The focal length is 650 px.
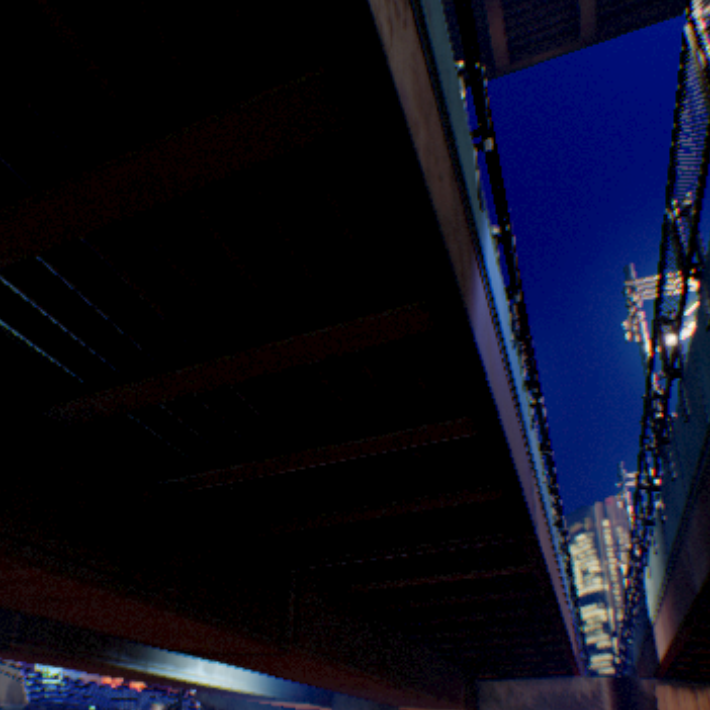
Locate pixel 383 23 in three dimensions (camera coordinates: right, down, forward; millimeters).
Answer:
(81, -1368, 3033)

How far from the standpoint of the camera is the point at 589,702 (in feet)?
69.9

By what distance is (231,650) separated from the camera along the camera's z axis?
8.93m

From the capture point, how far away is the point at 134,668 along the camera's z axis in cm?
1314

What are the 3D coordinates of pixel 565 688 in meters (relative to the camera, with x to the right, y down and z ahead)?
(7.00, 11.44, 21.72)

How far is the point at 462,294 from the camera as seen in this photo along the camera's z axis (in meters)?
4.43

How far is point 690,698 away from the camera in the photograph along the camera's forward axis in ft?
66.9

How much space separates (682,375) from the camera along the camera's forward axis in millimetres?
10135

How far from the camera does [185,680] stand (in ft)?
49.2

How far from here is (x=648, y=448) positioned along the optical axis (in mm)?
15107

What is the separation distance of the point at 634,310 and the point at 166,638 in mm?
16358

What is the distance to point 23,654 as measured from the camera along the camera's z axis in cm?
1109

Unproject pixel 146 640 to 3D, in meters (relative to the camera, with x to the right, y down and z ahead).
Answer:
(-2.96, 4.06, 8.36)

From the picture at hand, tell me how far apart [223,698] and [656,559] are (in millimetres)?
17852
